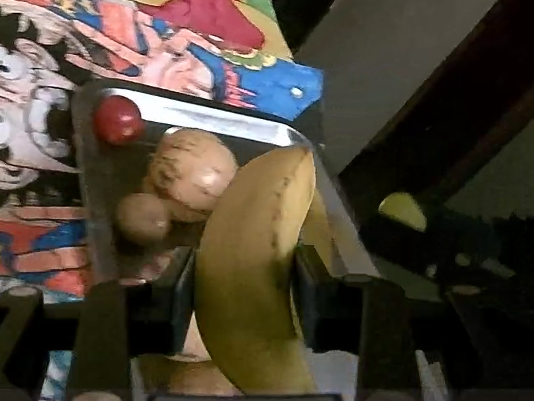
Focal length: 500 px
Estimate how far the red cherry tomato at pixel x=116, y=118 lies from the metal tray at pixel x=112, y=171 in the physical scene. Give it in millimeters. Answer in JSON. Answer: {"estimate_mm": 32}
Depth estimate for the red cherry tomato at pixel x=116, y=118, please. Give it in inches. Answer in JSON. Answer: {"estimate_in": 11.7}
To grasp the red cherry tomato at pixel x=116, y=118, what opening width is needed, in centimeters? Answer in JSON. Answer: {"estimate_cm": 3.1}
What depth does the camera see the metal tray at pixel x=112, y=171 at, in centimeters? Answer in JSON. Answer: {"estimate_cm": 29.1}
